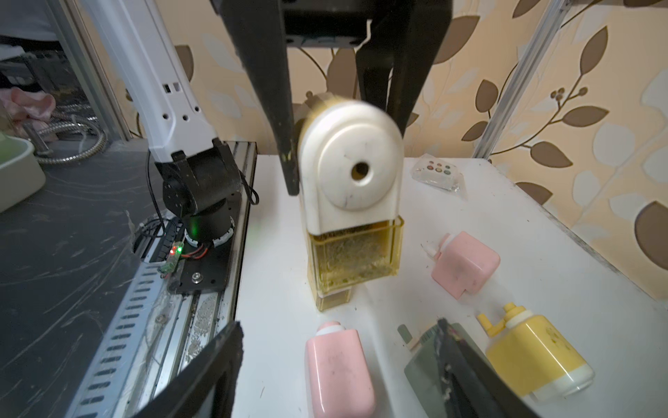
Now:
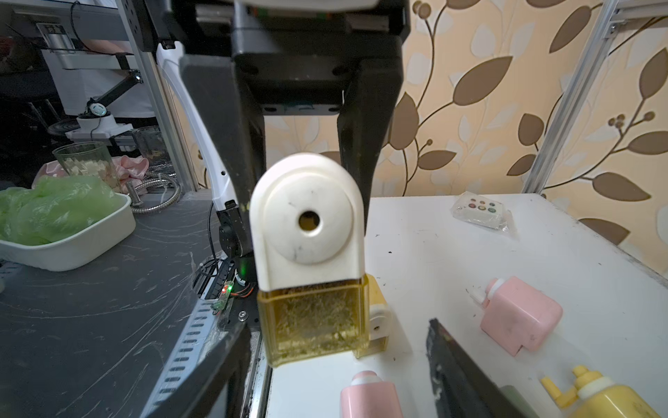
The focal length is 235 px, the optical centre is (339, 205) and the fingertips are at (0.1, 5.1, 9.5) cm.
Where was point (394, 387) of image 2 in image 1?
[357, 334]
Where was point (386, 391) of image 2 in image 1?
[351, 338]
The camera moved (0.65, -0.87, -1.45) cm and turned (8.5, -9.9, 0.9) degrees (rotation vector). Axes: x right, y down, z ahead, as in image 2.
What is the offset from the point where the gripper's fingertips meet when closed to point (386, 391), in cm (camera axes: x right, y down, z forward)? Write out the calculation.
Match in image 1: (351, 338)
Lens distortion: small, but non-square pixels can throw off triangulation
Depth by eye ≈ 21.8 cm
Right of the camera ≈ 4.4 cm
Down from the camera ≈ 16.1 cm
From the fingertips = (right, down, depth) − fingertips = (4.4, 16.1, 21.8) − (0.1, 5.1, 9.5) = (4.3, 11.0, 12.3) cm
Between the fingers? no
